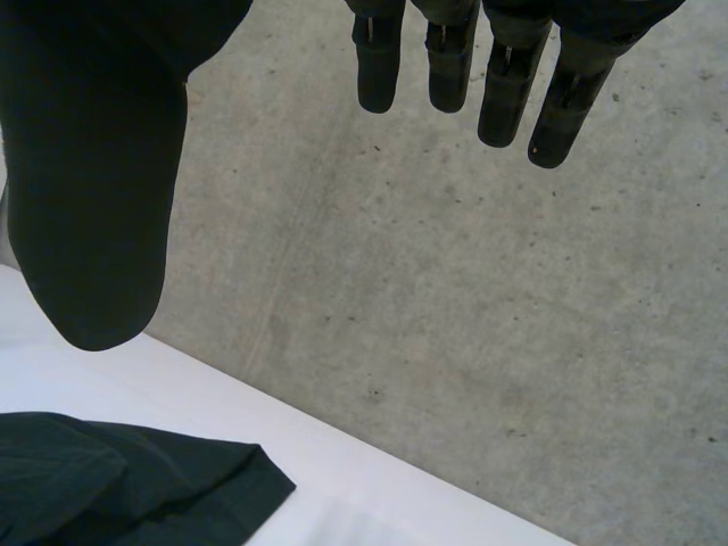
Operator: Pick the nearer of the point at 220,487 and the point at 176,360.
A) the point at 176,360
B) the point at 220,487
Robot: B)
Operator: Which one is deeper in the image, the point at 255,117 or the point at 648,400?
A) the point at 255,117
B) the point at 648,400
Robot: A)
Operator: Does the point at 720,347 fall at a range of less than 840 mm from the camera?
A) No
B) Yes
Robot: B)
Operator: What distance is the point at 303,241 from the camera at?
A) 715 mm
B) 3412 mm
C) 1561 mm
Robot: A)
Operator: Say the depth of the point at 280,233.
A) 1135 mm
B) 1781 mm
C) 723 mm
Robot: C)
